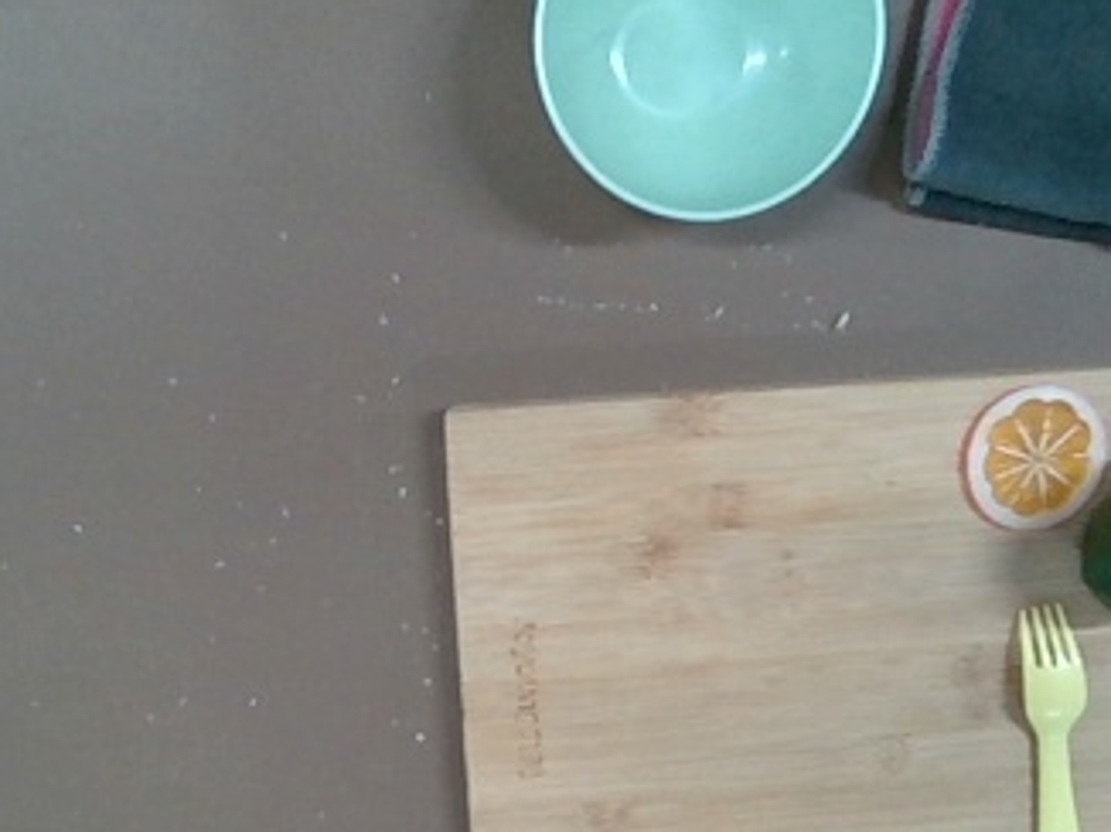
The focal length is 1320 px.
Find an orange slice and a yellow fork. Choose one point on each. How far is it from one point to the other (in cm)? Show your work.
Orange slice: pixel (1030, 465), depth ≈ 51.8 cm
Yellow fork: pixel (1054, 680), depth ≈ 53.2 cm
Offset in the image plane ≈ 8.8 cm
Depth offset = 53.2 - 51.8 = 1.4 cm
Distance = √(offset in the image plane² + depth offset²) = √(8.8² + 1.4²) = 8.9 cm
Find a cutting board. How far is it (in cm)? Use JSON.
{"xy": [737, 601], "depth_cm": 53.0}
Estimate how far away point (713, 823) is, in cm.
55.3
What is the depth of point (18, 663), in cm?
54.0
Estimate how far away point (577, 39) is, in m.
0.471
